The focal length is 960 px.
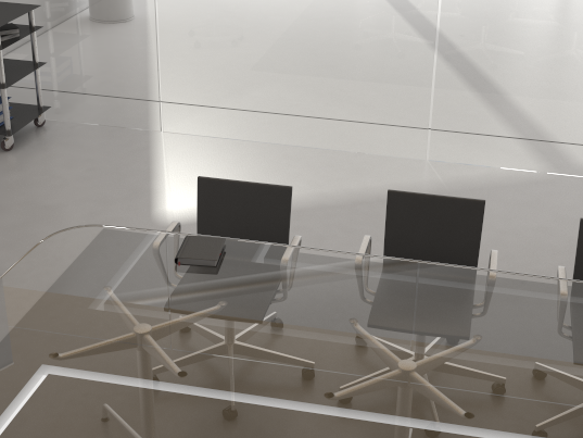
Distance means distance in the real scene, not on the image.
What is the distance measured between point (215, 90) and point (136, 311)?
342cm

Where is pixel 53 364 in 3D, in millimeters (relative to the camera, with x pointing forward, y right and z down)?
(3109, -748, 458)

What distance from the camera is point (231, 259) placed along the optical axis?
3.73m

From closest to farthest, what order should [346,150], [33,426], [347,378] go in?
[33,426]
[347,378]
[346,150]

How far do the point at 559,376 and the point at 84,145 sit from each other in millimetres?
4314

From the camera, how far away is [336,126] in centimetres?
651

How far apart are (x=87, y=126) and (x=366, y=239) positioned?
3.43 metres

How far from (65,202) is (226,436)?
10.8 feet

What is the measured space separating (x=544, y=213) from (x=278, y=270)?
8.65 feet

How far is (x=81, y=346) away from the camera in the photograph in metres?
3.20

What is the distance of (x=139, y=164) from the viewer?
6.32 m

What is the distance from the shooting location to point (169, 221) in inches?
221

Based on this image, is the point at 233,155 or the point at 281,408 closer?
the point at 281,408

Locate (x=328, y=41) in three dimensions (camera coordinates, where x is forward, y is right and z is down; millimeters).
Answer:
(6256, 241, -1156)

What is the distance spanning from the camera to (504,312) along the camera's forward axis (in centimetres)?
340

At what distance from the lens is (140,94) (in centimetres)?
674

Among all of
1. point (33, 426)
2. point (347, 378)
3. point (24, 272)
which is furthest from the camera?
point (24, 272)

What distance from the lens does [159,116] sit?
679 cm

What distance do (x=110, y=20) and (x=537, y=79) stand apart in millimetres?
2874

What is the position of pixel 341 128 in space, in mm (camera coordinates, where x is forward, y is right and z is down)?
(6502, 339, -611)

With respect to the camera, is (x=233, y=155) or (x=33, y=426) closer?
(x=33, y=426)

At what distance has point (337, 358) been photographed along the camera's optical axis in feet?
10.3

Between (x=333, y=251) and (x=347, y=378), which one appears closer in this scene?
(x=347, y=378)
